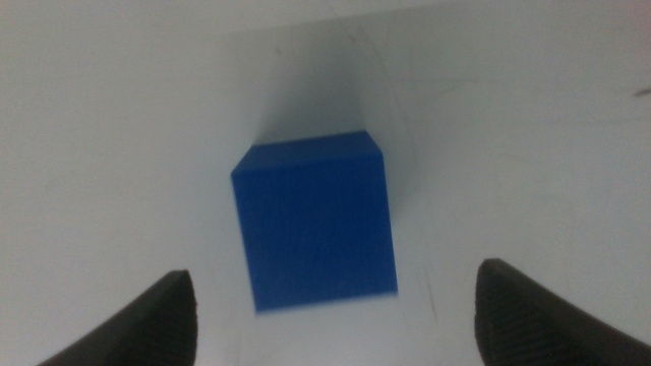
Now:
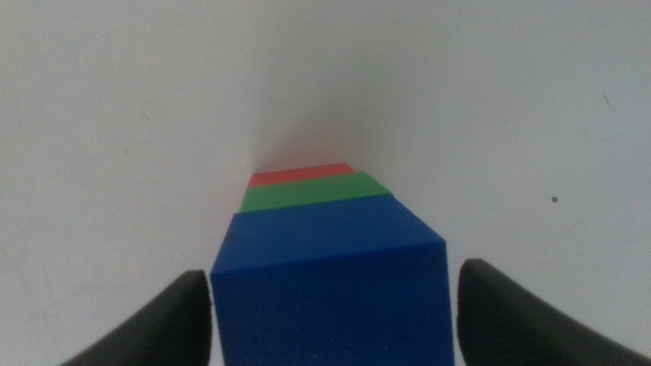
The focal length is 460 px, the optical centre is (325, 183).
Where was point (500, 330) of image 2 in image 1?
on the gripper
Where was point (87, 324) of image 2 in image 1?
[481, 103]
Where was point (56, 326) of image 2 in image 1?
[446, 105]
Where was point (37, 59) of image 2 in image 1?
out of view
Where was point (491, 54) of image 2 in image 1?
out of view
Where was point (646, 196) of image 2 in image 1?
out of view
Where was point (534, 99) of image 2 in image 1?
out of view
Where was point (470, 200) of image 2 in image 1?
out of view
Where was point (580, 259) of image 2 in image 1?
out of view
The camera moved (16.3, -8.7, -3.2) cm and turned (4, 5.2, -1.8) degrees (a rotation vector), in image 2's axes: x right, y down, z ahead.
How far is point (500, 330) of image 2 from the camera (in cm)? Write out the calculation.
Same point in image 1: it moves with the camera, so can't triangulate
Estimated depth ≈ 9.6 cm
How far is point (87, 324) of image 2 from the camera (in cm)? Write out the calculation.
Same point in image 1: (481, 103)
Lens distortion: small
With the camera's turn undone = (481, 103) rotated by (-4, -5.2, 1.8) degrees = (436, 142)
Shift in x = 436 - 87 = 349 px
Pixels from centre = 436 - 325 = 111 px
Depth = (focal length × move right - pixels from centre × move ahead) / shift = (460 × 16.3 - 111 × (-3.2)) / 349 = (7498 - (-355.2)) / 349 = 7853.2 / 349 = 22.5 cm
